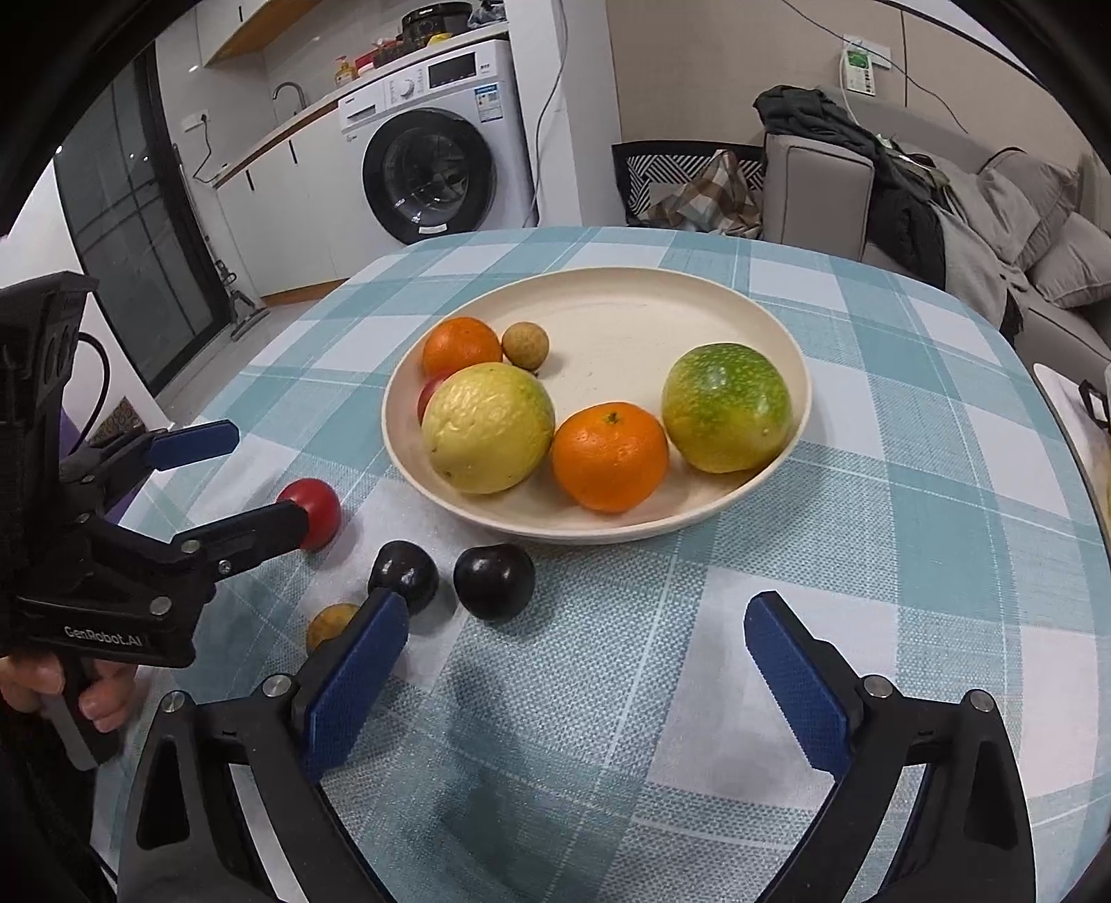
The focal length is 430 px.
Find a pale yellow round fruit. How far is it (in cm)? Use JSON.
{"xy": [488, 428], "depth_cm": 13.5}
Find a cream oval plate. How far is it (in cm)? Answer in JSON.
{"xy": [625, 306], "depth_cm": 24.5}
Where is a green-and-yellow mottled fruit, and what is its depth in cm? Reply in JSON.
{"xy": [726, 407], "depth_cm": 12.8}
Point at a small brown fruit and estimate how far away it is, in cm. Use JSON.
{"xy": [526, 346], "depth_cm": 20.3}
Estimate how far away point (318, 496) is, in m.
0.16
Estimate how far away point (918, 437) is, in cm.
16.6
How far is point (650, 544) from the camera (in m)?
0.15
